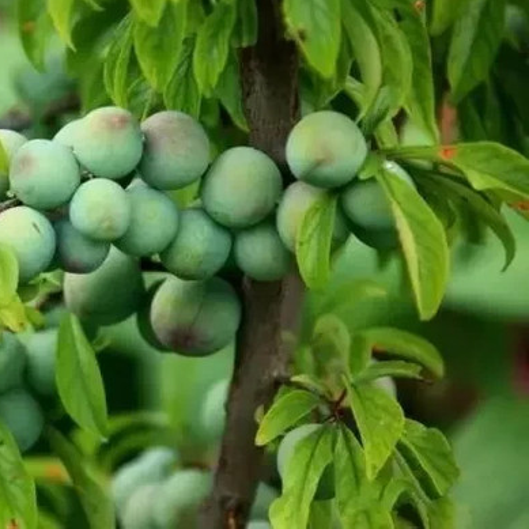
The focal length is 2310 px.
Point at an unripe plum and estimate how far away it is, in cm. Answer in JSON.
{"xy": [195, 316], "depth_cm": 103.6}
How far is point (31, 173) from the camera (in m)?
0.93
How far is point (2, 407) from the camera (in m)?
1.10
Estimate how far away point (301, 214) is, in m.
0.95
